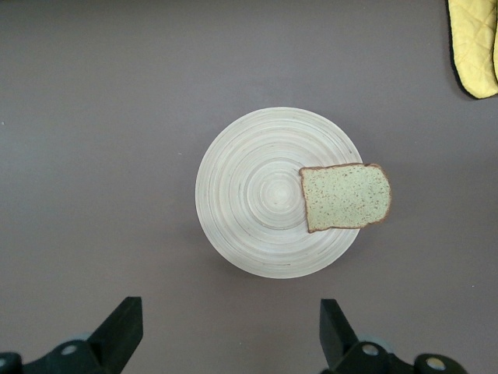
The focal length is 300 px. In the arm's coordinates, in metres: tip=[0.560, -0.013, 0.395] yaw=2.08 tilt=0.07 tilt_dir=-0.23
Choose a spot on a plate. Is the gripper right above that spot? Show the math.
Plate: at (250, 202)
Spot straight below the gripper: (255, 194)
Offset right in the image: about -0.011 m
Offset up in the image: about -0.013 m
Image right, in the arm's axes = (cos(yaw), sin(yaw)) = (cos(2.08), sin(2.08)) = (-0.487, 0.873)
Image up, in the arm's axes = (-sin(yaw), cos(yaw)) = (-0.873, -0.487)
Move = offset right * image right + offset up * image up = -0.011 * (-0.487, 0.873) + (-0.013) * (-0.873, -0.487) = (0.017, -0.003) m
New position = tip + move = (0.560, -0.013) + (0.017, -0.003) = (0.577, -0.016) m
Length of the move = sqrt(0.017^2 + (-0.003)^2) = 0.017 m
Lined up (within 0.02 m)? 0.017 < 0.02, so yes
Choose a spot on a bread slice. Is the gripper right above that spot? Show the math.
Bread slice: at (348, 195)
Spot straight below the gripper: (255, 194)
Offset right in the image: about 0.154 m
Offset up in the image: about 0.003 m
Image right, in the arm's axes = (cos(yaw), sin(yaw)) = (cos(2.08), sin(2.08)) = (-0.487, 0.873)
Image up, in the arm's axes = (-sin(yaw), cos(yaw)) = (-0.873, -0.487)
Move = offset right * image right + offset up * image up = 0.154 * (-0.487, 0.873) + 0.003 * (-0.873, -0.487) = (-0.078, 0.133) m
New position = tip + move = (0.560, -0.013) + (-0.078, 0.133) = (0.482, 0.120) m
Length of the move = sqrt((-0.078)^2 + 0.133^2) = 0.154 m
Lined up (within 0.02 m)? 0.154 >= 0.02, so no
